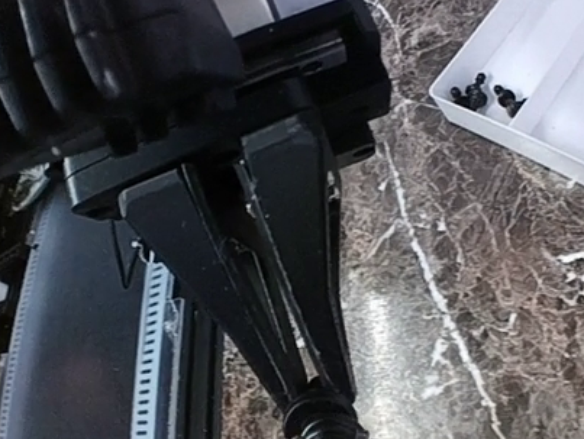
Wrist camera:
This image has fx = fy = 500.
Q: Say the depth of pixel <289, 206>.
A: 12 cm
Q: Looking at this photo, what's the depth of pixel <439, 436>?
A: 30 cm
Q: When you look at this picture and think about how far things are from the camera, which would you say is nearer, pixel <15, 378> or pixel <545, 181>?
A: pixel <545, 181>
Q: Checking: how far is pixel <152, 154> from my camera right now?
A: 12 cm
